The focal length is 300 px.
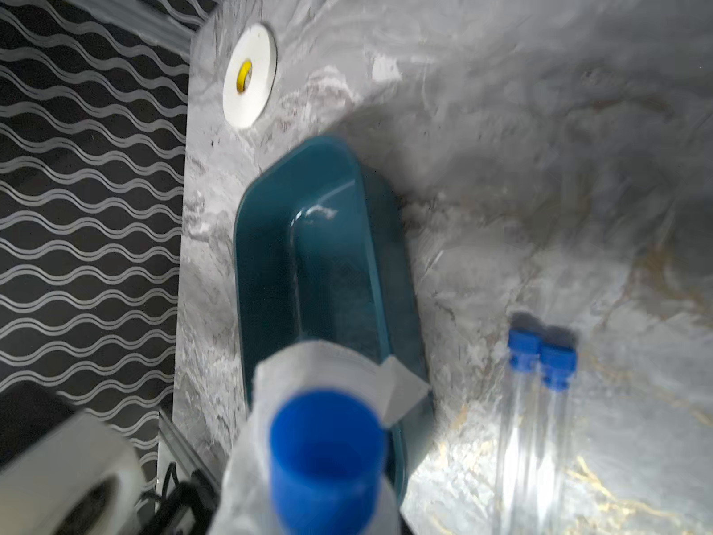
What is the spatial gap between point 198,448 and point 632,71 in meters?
0.637

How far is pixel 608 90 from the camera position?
170mm

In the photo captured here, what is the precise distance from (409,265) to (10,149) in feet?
2.104

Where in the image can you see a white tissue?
(322, 366)

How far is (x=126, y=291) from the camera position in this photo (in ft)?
1.789

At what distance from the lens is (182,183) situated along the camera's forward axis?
611 millimetres

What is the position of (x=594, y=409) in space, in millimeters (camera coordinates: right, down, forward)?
(121, 68, 172)

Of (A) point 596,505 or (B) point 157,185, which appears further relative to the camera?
(B) point 157,185

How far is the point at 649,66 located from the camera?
0.162 metres

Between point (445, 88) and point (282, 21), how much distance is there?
259 mm

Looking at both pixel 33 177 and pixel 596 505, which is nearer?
pixel 596 505

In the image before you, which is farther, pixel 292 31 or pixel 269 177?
pixel 292 31

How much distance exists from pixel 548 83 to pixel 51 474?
268mm

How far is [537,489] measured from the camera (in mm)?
187

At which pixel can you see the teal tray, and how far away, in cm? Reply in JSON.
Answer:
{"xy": [249, 259], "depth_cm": 28.4}

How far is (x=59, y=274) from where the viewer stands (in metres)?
0.465

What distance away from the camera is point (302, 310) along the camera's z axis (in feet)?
1.017

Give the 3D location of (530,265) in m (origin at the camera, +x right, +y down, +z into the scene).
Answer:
(0.101, -0.001, 0.191)

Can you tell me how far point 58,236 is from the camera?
0.460 m
